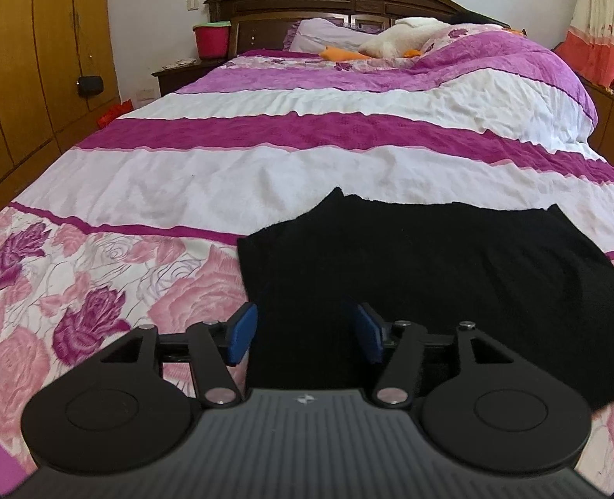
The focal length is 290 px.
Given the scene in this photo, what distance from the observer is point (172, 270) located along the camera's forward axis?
0.233 m

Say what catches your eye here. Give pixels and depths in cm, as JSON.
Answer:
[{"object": "small black knit garment", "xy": [443, 269], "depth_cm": 23.4}, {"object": "pink-and-white floral quilted bedspread", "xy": [125, 281], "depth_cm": 22.3}, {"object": "dark wooden headboard", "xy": [347, 5], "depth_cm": 136.8}]

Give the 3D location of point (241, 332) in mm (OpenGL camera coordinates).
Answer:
(-26, -33, -111)

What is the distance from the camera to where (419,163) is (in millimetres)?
361

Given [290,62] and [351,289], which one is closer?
[351,289]

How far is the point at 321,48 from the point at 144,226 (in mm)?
1596

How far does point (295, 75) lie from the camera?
37.53 inches

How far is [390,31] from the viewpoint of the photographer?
110.4 centimetres

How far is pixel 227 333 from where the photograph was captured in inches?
4.08

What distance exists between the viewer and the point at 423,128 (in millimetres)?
481

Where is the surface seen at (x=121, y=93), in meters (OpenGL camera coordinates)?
(-1.589, 1.315, -1.836)

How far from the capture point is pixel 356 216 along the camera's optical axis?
284 mm

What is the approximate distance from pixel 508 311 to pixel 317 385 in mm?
169

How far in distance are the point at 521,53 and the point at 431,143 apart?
774 mm

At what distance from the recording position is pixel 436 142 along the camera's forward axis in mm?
438

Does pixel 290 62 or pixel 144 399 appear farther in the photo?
pixel 290 62

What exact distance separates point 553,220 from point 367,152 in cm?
28.2

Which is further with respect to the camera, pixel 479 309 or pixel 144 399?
pixel 479 309
